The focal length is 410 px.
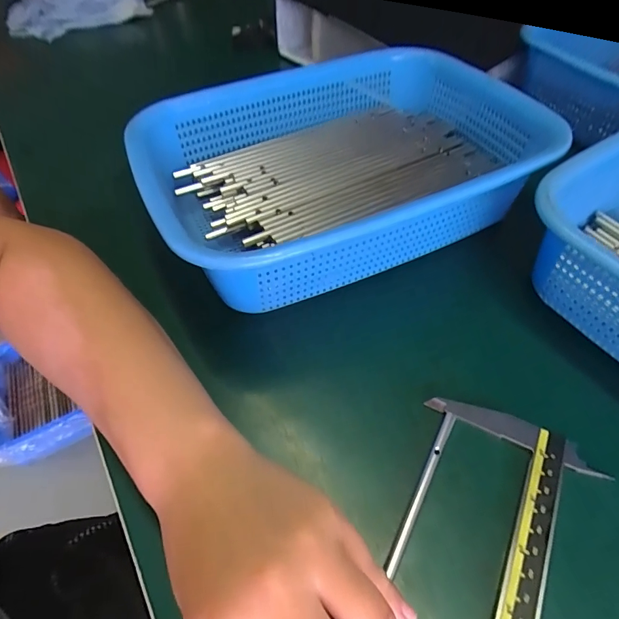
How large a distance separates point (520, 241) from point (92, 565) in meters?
0.385

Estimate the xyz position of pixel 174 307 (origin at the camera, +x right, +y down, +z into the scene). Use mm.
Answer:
(-97, -1, 295)

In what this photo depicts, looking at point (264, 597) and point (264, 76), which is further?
point (264, 76)

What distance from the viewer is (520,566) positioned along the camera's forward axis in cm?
18.6

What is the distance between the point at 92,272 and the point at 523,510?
0.263m

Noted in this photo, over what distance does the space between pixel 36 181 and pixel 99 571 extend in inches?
23.80

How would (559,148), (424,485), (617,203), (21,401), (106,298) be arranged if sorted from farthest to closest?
(21,401), (617,203), (559,148), (106,298), (424,485)

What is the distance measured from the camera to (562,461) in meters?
0.214

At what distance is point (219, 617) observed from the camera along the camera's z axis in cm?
13.2

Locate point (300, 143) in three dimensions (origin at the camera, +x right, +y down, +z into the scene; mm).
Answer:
(-8, -149, 368)

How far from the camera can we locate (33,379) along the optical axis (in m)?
0.946

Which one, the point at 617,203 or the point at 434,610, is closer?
the point at 434,610

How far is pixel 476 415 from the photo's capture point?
232 millimetres

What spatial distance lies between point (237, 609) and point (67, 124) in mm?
573

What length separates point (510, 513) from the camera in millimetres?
201

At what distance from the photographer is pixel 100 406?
0.657 feet

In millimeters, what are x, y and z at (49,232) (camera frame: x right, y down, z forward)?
(-161, -47, 254)

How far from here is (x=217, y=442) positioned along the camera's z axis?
0.190 meters

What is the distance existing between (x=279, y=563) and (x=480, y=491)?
0.121 m

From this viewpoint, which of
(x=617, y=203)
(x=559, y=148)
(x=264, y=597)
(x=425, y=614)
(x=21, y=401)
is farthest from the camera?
(x=21, y=401)

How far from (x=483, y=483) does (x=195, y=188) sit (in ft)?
0.960

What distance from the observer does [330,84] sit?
364mm

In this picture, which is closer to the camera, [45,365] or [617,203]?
[45,365]
